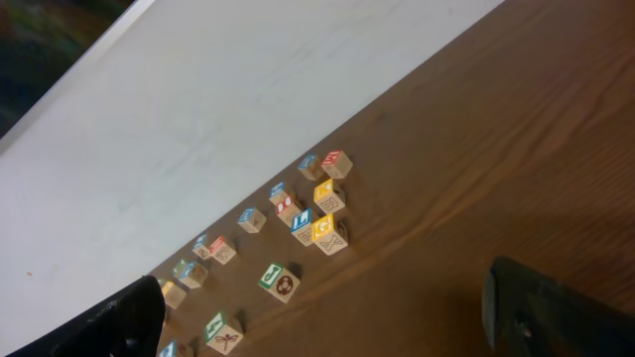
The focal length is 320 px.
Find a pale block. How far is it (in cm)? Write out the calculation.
Position in the image: (329, 236)
Opposite edges: (320, 220), (338, 251)
Size in pixels = √((338 - 320)² + (251 - 220)²) = 36 px
True size ≈ 4.0 cm
Distance = focal length × true size / size in pixels = 320 × 4.0 / 36 = 35.6 cm
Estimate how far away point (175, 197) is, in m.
0.645
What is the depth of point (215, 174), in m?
0.630
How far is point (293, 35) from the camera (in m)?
0.530
